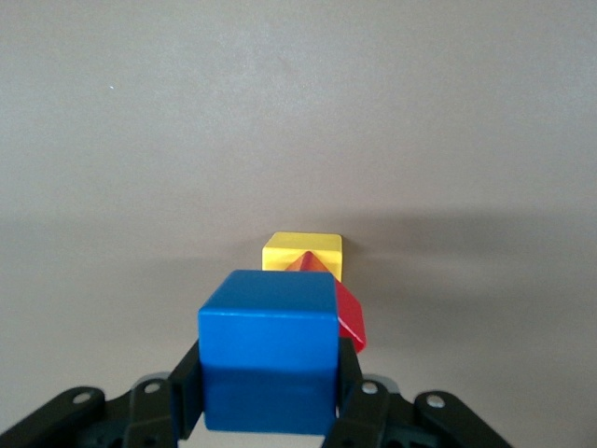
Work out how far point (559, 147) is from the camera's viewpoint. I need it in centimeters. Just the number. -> 23.8
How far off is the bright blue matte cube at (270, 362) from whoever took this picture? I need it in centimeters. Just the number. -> 13.3
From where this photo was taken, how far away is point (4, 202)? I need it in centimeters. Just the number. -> 28.6
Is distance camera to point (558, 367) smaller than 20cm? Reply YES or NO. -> NO
